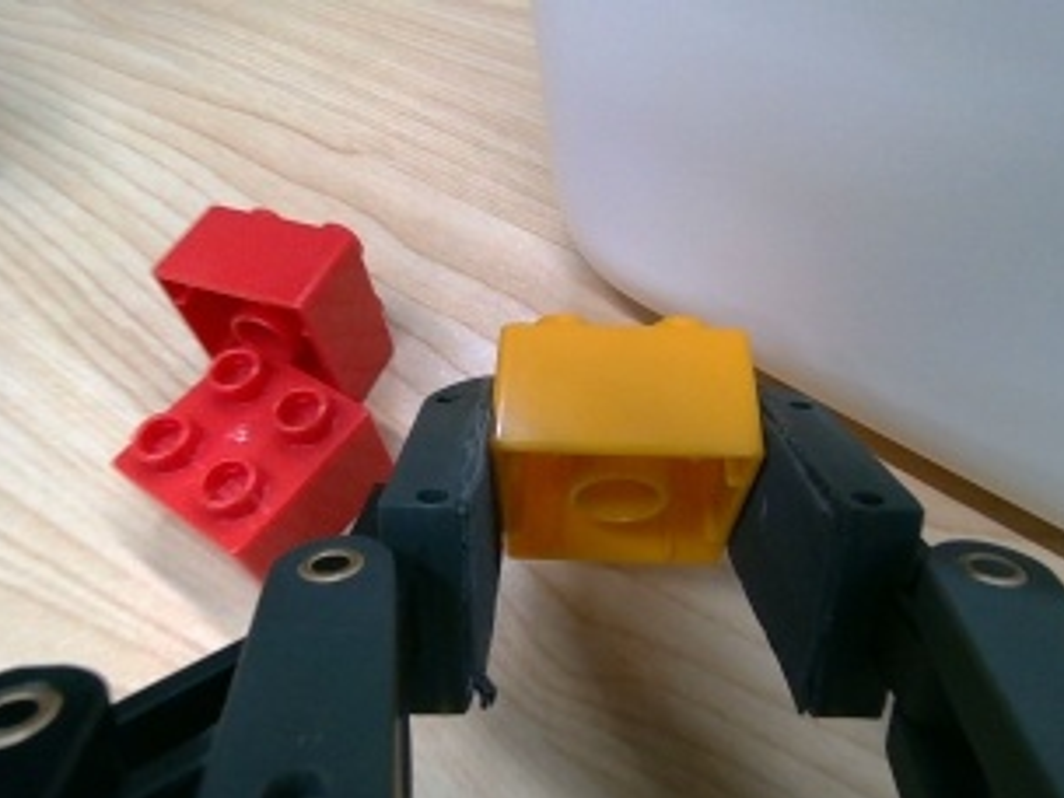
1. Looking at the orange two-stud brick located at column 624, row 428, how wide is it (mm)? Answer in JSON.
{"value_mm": 29}
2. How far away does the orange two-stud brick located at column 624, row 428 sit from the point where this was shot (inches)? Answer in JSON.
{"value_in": 3}
